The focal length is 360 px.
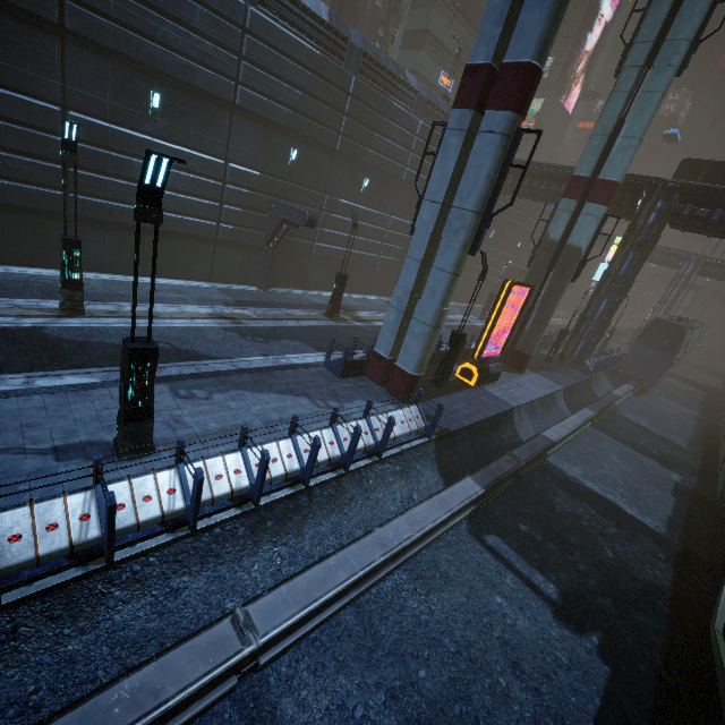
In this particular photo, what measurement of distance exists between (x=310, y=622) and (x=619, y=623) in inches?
289

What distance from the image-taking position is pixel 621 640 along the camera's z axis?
8.02m

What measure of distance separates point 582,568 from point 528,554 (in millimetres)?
1572

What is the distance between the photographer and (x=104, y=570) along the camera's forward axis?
5398 millimetres

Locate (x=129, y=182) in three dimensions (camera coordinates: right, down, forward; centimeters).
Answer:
(-975, -752, 1518)

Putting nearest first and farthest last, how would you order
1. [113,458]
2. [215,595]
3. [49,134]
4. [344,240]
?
[215,595] < [113,458] < [49,134] < [344,240]

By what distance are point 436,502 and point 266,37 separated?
65.6 ft

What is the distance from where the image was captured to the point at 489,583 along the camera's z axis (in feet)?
27.5

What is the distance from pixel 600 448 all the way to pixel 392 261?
18308mm

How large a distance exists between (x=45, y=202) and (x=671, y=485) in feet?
91.7

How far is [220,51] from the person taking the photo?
1509 cm

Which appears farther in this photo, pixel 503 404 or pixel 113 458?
pixel 503 404

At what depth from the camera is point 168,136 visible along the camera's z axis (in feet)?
50.6

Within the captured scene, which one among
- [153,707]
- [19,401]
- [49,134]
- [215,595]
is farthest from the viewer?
[49,134]

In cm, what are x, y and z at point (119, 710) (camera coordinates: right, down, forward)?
(-290, 416, 432)

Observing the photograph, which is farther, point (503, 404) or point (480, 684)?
point (503, 404)

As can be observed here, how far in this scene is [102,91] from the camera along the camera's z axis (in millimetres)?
13523

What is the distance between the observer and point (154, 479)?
6180mm

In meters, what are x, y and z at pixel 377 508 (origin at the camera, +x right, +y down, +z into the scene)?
(0.39, 3.69, 9.19)

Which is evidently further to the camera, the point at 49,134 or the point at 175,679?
the point at 49,134

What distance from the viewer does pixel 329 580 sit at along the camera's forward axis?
258 inches

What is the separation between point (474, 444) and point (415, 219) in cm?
817

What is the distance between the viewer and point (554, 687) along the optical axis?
6723 mm
